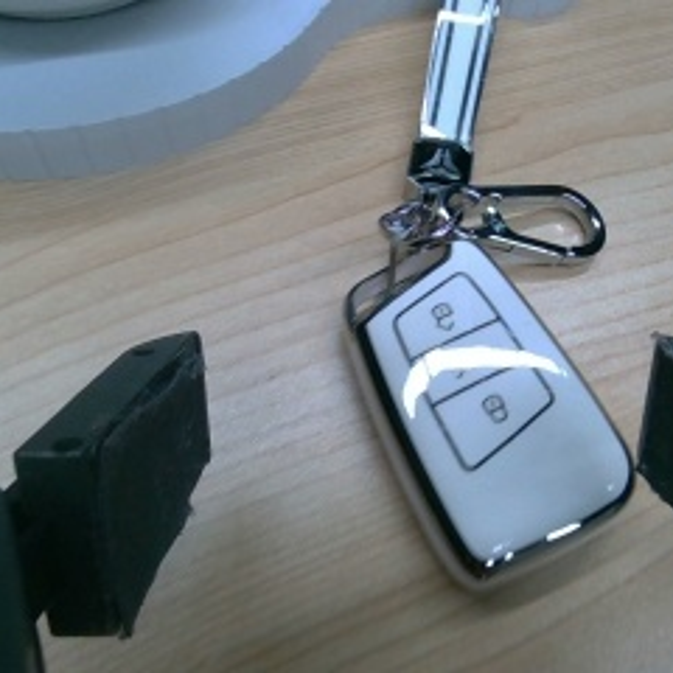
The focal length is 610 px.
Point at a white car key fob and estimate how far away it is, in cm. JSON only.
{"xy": [508, 458], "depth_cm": 11.0}
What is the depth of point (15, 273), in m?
0.14
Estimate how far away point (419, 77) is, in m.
0.18
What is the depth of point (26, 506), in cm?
6.4
